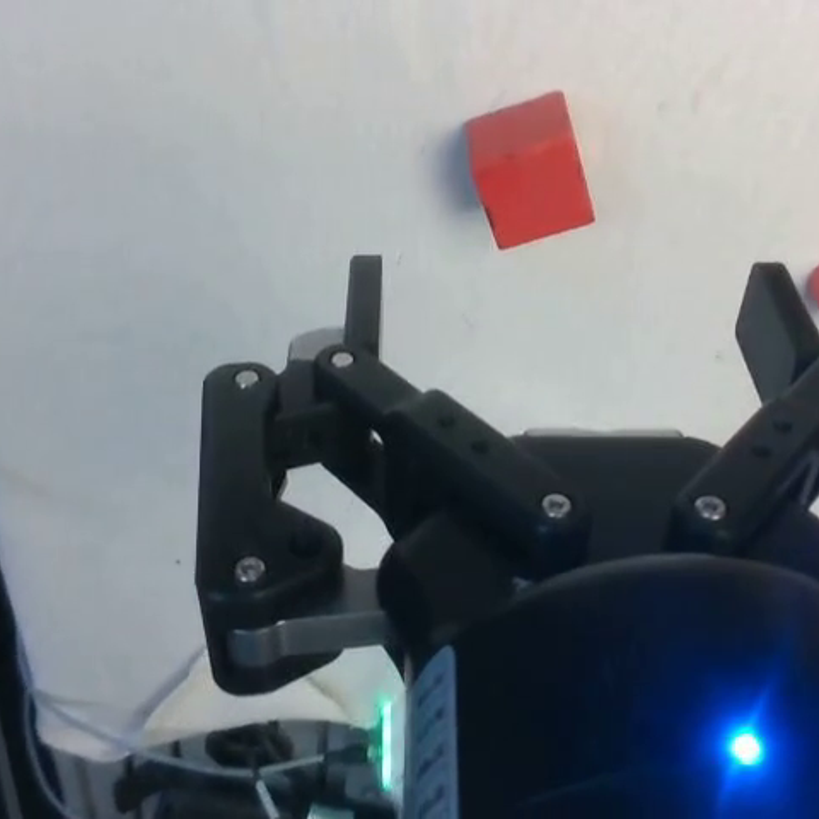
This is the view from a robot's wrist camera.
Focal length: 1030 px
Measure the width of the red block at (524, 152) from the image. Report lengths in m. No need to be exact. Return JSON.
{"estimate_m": 0.05}
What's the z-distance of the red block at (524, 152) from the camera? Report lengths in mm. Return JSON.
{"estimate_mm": 475}
